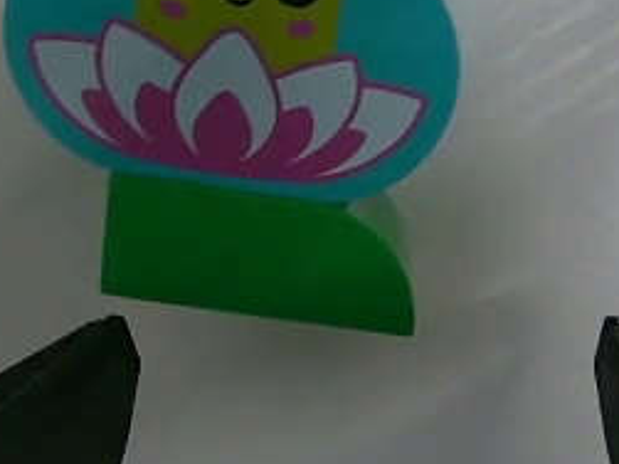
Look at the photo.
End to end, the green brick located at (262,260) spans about 0.04 metres.
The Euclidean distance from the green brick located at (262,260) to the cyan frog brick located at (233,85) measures 0.03 metres.
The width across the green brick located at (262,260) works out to 0.02 metres.
